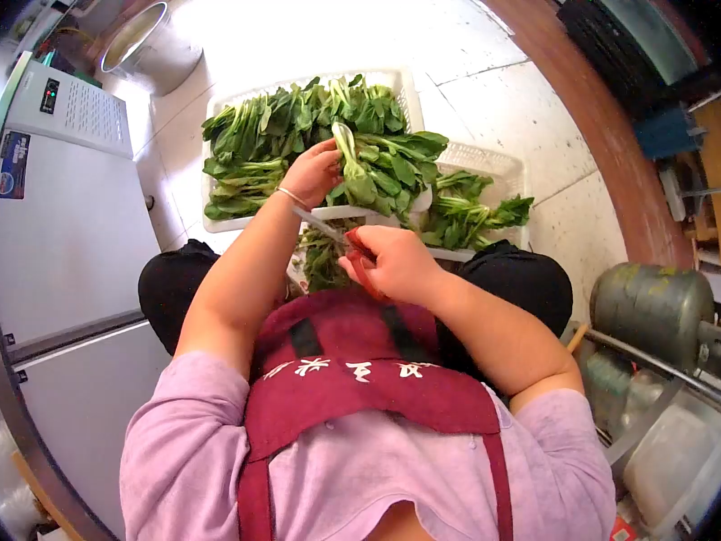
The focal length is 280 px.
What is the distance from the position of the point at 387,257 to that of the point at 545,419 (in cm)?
24.2

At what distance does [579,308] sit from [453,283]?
895 mm

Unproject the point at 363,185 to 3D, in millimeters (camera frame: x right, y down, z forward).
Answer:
(5, -116, 370)

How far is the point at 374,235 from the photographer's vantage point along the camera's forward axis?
29.6 centimetres

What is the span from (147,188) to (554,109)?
5.533 ft

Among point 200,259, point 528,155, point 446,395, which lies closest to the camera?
point 446,395

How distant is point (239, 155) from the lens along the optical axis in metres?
0.48

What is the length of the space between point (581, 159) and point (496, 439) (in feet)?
3.82

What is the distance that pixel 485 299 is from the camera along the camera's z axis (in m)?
0.29

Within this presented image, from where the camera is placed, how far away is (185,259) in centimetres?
45.6

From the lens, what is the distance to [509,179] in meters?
0.73

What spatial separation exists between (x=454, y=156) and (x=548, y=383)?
2.207 ft

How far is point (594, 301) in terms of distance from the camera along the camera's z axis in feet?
2.50

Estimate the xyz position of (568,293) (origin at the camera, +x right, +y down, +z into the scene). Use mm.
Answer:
(333, 33, 351)

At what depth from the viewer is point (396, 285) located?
0.922 feet

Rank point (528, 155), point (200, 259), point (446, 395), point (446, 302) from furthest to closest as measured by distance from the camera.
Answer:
1. point (528, 155)
2. point (200, 259)
3. point (446, 302)
4. point (446, 395)

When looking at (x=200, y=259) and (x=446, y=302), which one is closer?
(x=446, y=302)

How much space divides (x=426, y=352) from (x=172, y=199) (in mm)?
1007

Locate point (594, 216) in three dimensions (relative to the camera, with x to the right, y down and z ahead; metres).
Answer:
(0.926, -0.224, 0.789)

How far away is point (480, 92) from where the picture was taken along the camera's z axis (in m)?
0.79

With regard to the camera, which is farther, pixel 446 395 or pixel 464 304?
pixel 464 304

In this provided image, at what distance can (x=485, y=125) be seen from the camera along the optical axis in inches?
31.63
